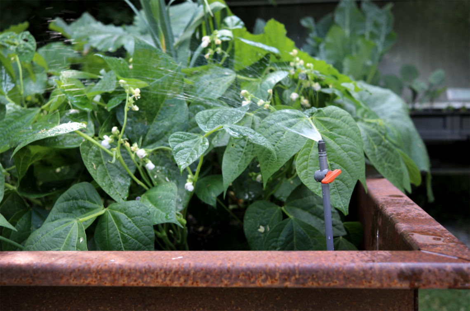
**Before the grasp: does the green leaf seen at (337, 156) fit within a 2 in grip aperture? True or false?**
False.

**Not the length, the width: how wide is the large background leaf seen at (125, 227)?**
Probably around 2.9 in.

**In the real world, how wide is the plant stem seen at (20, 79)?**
Just about 0.2 in.

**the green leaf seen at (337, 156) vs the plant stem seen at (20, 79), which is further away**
The plant stem lies farther out.

